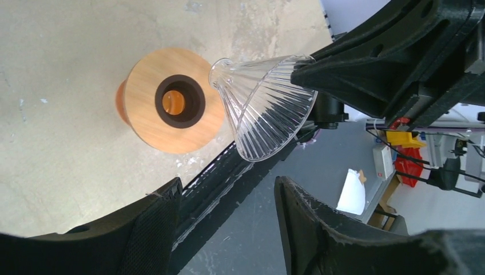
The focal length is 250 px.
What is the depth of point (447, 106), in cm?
14.5
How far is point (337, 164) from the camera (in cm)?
72.0
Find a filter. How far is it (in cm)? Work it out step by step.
Pixel: (268, 104)
Opposite edges: (261, 60), (266, 158)
Apparent size = sqrt((266 - 261)**2 + (158 - 60)**2) = 98 px
Actual size ~ 8.1 cm
Distance from the camera = focal length * actual size / apparent size = 250 * 8.1 / 98 = 20.7 cm
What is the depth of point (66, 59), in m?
0.325
